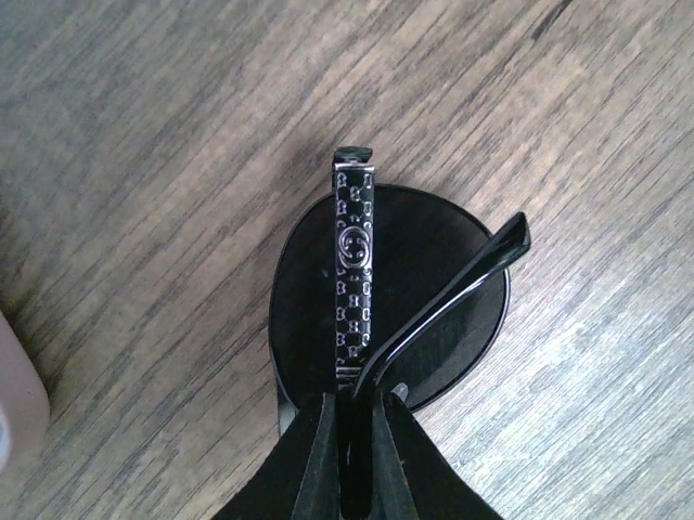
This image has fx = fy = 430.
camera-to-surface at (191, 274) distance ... 11 cm.
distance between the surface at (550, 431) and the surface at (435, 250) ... 6 cm.
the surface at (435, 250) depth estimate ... 10 cm.
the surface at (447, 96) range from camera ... 10 cm.
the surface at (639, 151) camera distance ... 11 cm.
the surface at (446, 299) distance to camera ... 9 cm.
